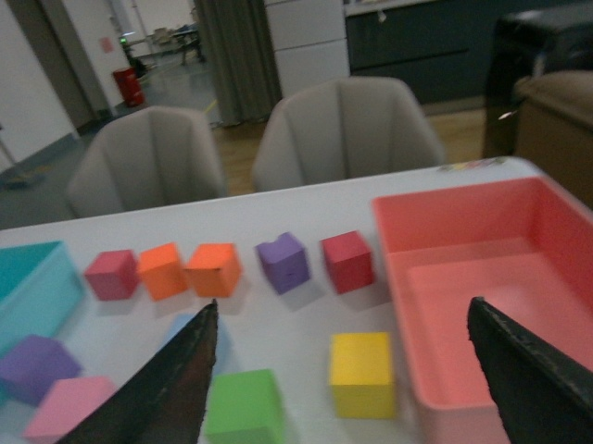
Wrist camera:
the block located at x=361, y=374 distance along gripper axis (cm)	16.2
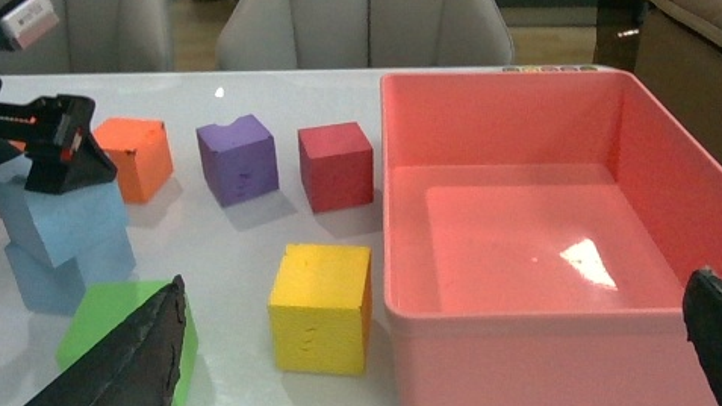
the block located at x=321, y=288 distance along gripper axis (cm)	22.0
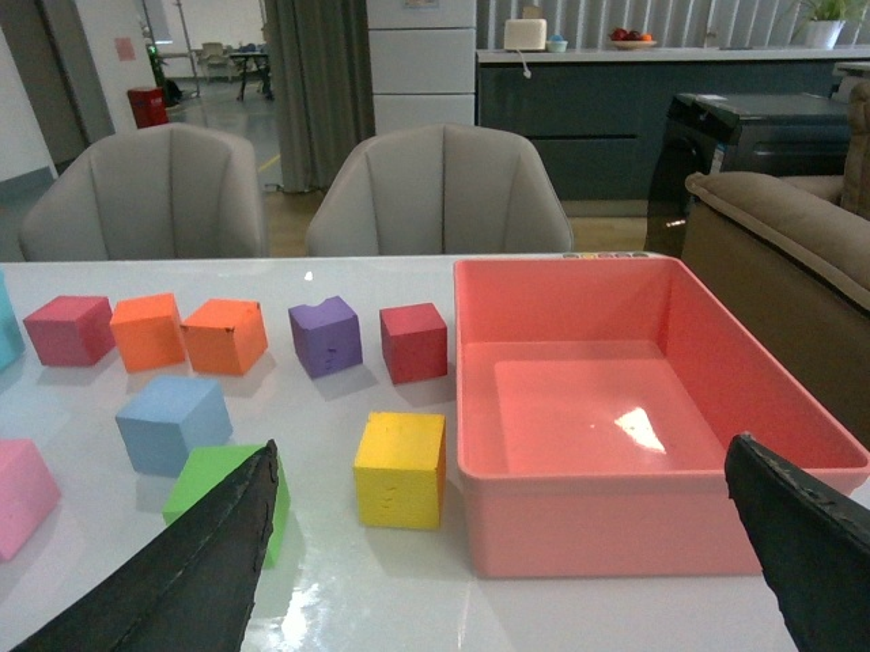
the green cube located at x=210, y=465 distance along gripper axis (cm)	20.4
